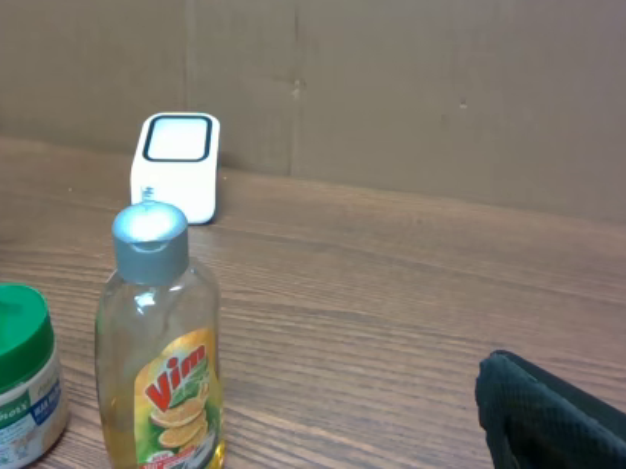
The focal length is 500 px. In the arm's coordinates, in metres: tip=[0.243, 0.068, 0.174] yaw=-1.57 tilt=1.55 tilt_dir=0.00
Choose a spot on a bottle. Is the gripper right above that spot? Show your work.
Bottle: at (159, 385)
Going straight down, the gripper lands: below the image
Error right in the image ≈ -0.035 m
Error up in the image ≈ 0.085 m
Image right, in the arm's axes = (cos(yaw), sin(yaw)) = (cos(-1.57), sin(-1.57)) = (0.001, -1.000)
Image up, in the arm's axes = (-sin(yaw), cos(yaw)) = (1.000, 0.001)
Move = error right × image right + error up × image up = -0.035 × (0.001, -1.000) + 0.085 × (1.000, 0.001) = (0.085, 0.035) m
Goal = tip + move = (0.243, 0.068) + (0.085, 0.035) = (0.328, 0.103) m
Length of the move = √(0.085² + 0.035²) = 0.092 m
Lined up (within 0.02 m)? 0.092 ≥ 0.02, so no
